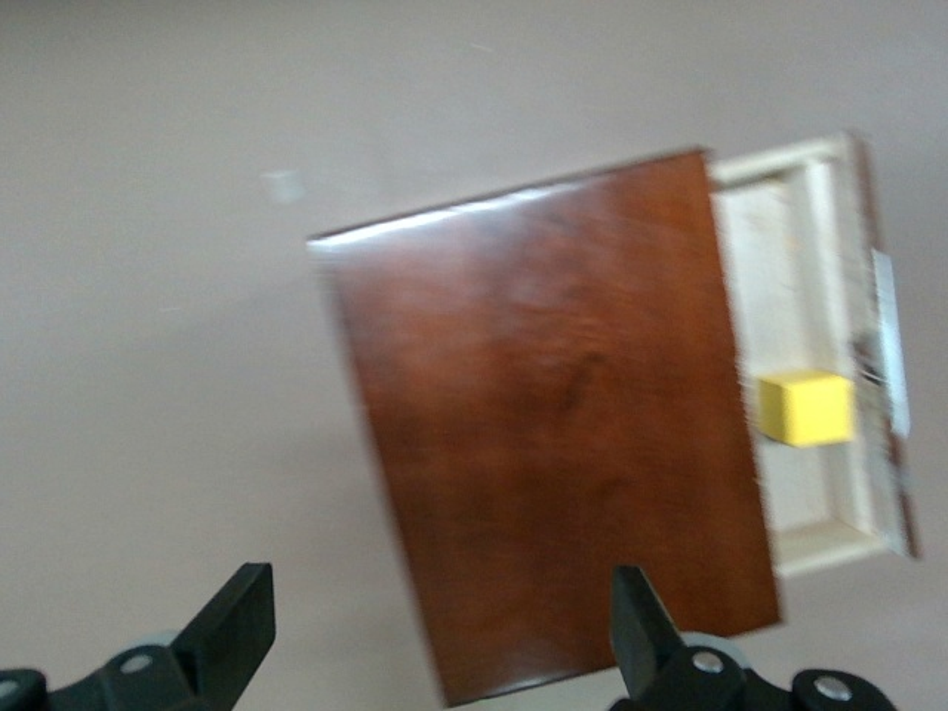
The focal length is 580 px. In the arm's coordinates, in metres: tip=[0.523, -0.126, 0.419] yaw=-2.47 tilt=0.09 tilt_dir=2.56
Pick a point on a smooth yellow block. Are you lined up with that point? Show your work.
Smooth yellow block: at (808, 406)
Spot straight below the gripper: (453, 399)
Error right in the picture ≈ 0.267 m
Error up in the picture ≈ -0.023 m
Picture right, in the arm's axes = (cos(yaw), sin(yaw)) = (cos(-2.47), sin(-2.47)) = (-0.783, -0.622)
Picture up, in the arm's axes = (-sin(yaw), cos(yaw)) = (0.622, -0.783)
Move = error right * picture right + error up * picture up = 0.267 * (-0.783, -0.622) + (-0.023) * (0.622, -0.783) = (-0.223, -0.148) m
New position = tip + move = (0.523, -0.126) + (-0.223, -0.148) = (0.300, -0.274) m
Distance to move = sqrt((-0.223)^2 + (-0.148)^2) = 0.268 m
Lined up (within 0.02 m)? 0.268 >= 0.02, so no
